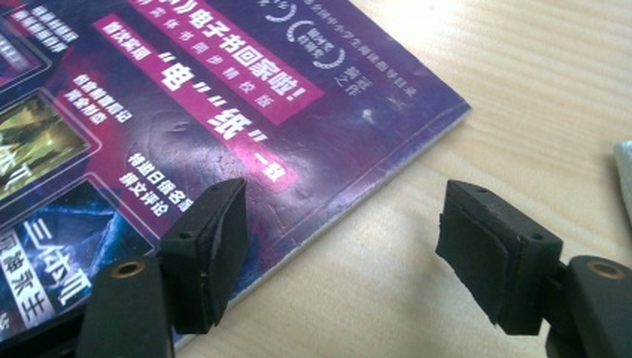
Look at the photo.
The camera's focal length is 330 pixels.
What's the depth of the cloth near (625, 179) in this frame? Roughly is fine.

approx. 5 inches

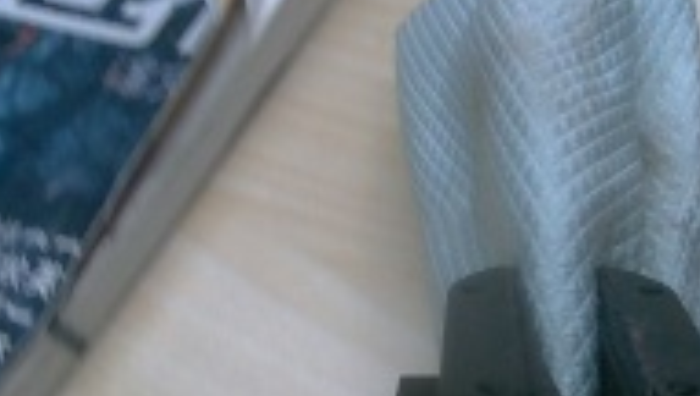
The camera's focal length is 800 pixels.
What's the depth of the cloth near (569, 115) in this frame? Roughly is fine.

approx. 4 inches

